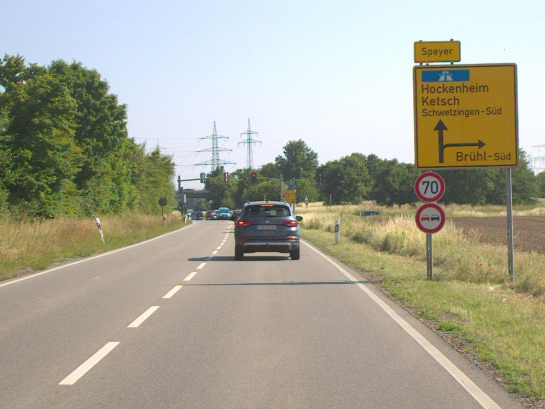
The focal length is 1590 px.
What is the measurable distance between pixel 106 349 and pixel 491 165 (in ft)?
52.3

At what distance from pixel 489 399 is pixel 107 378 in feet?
11.1

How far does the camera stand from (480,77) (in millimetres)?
30685

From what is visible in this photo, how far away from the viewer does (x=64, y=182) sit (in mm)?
67509

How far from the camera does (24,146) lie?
64.6m

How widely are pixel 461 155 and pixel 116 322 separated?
493 inches

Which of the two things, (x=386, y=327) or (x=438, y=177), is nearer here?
(x=386, y=327)

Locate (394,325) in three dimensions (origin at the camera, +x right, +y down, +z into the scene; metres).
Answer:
(1.48, 1.46, 19.30)

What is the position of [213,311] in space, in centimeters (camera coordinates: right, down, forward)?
(-81, 145, 2177)

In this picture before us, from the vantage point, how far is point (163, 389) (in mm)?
12871

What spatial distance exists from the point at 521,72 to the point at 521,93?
40cm

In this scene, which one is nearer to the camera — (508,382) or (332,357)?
(508,382)

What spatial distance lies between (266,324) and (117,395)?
7.27 metres

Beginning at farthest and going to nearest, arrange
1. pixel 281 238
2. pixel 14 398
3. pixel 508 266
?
1. pixel 281 238
2. pixel 508 266
3. pixel 14 398

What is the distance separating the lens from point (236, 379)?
13484 mm

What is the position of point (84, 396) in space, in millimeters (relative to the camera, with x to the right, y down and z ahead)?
(-1460, 1481, 12335)

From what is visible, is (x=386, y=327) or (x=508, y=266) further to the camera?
(x=508, y=266)

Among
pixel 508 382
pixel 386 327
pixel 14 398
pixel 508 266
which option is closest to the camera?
pixel 14 398

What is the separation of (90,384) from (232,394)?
1.40m

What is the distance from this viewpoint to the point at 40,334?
18.1 m

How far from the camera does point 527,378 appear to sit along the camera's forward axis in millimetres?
13560

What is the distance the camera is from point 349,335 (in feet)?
59.3

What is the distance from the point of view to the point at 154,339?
57.1 feet
